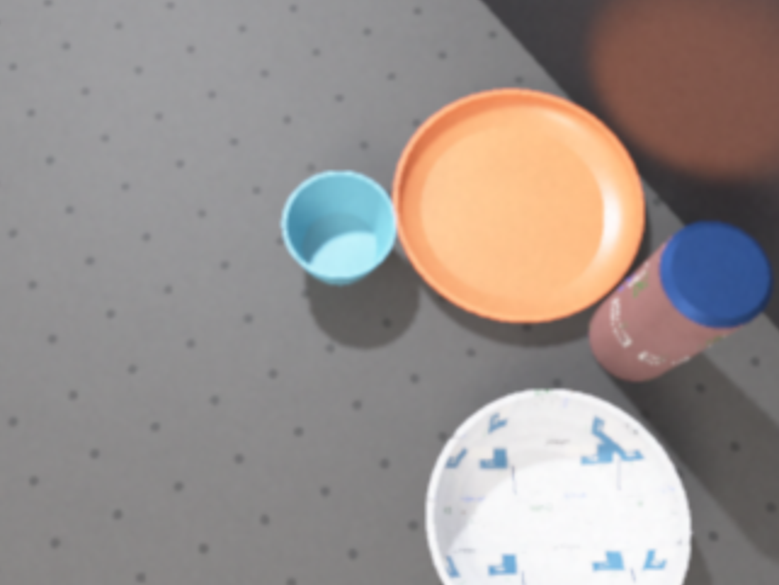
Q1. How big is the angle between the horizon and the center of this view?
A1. approximately 73 deg

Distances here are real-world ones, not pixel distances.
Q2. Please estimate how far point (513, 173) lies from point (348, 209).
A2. approximately 11.0 cm

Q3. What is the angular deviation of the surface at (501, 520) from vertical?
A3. approximately 90 deg

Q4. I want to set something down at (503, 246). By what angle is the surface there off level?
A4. approximately 0 deg

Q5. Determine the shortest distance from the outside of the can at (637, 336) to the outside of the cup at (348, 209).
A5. approximately 12.7 cm

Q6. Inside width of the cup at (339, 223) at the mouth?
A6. approximately 6.3 cm

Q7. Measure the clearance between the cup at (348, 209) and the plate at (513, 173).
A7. approximately 0.9 cm

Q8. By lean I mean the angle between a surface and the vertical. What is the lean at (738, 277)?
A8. approximately 90 deg

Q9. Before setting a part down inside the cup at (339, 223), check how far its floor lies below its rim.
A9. approximately 4.0 cm

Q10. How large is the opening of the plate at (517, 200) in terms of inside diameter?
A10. approximately 14.9 cm

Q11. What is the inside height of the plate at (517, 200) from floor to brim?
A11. approximately 1.6 cm

